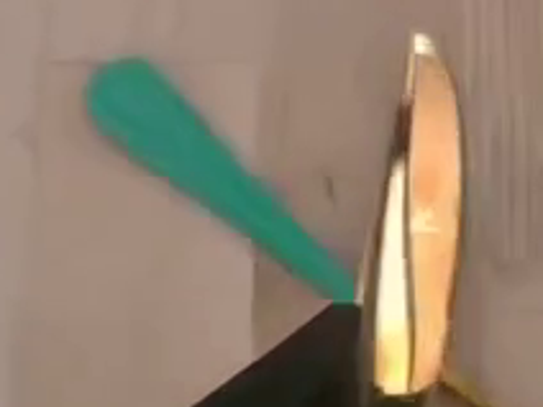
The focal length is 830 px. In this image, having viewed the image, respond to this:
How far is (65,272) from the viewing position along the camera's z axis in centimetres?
17.9

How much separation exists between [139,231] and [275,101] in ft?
0.133

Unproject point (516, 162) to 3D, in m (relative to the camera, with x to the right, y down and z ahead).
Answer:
(0.054, -0.009, 0.178)

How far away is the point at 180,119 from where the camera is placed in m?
0.187

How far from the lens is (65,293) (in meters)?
0.177

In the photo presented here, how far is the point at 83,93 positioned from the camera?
0.190 meters

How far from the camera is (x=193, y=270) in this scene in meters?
0.177

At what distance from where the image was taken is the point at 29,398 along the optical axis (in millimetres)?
172

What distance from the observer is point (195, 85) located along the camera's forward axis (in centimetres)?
18.9

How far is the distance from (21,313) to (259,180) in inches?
2.13

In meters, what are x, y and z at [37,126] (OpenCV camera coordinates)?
(-0.049, -0.016, 0.188)

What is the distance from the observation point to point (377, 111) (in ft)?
0.604

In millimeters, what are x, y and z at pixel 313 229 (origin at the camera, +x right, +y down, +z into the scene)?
(9, 5, 178)

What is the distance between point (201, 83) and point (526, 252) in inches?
3.17

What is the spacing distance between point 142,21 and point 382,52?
0.055 metres

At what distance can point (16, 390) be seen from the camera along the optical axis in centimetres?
17.3
